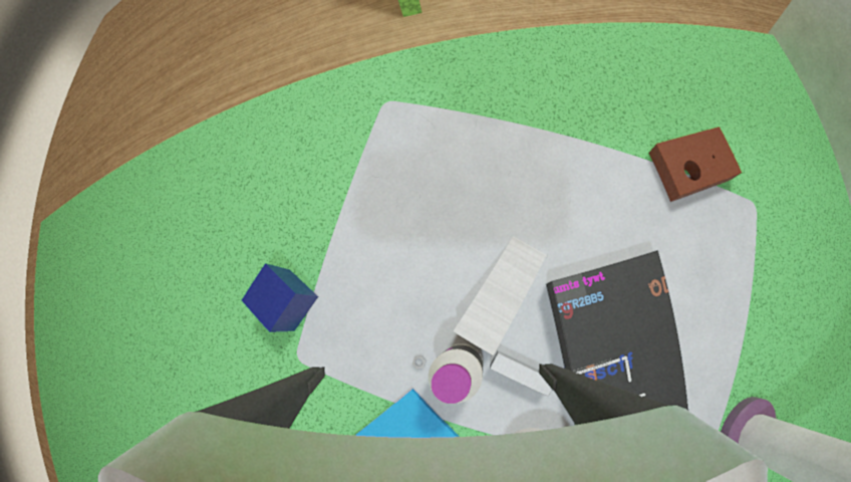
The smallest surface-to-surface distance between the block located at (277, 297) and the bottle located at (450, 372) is 15.3 cm.
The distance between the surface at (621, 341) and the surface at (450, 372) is 17.1 cm.
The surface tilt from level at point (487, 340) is 28°.
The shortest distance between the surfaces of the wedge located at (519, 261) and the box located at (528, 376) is 0.5 cm.
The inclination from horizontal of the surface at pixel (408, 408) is 0°.
